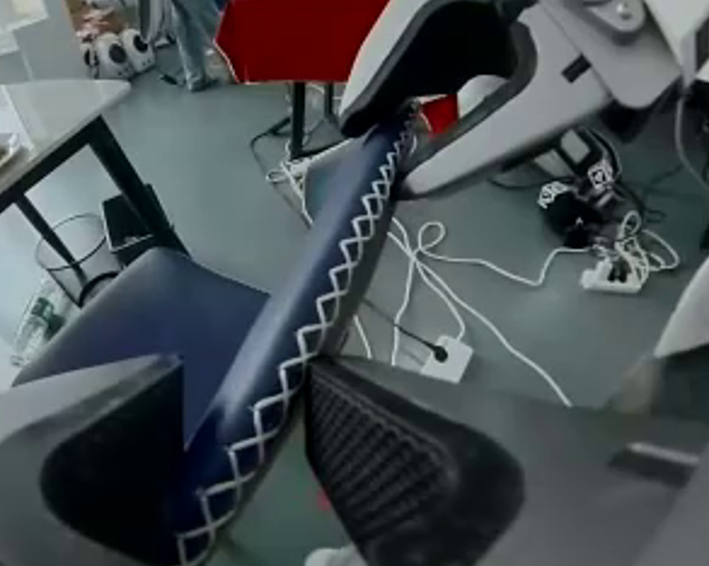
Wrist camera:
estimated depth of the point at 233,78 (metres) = 2.22
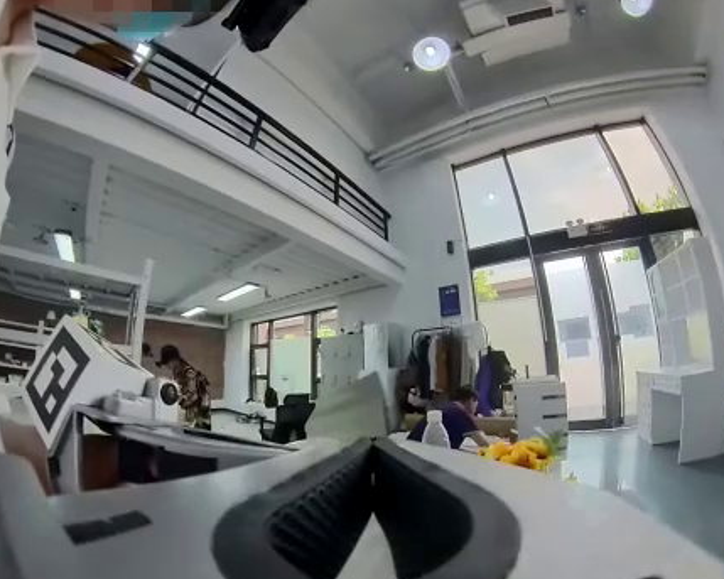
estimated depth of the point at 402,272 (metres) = 4.03
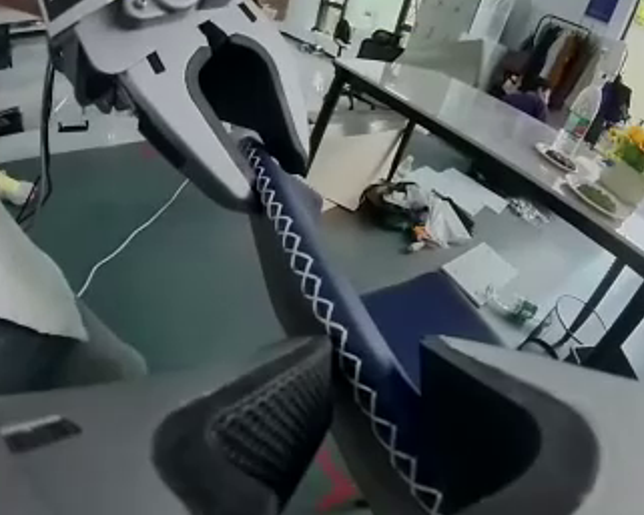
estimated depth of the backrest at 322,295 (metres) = 0.12
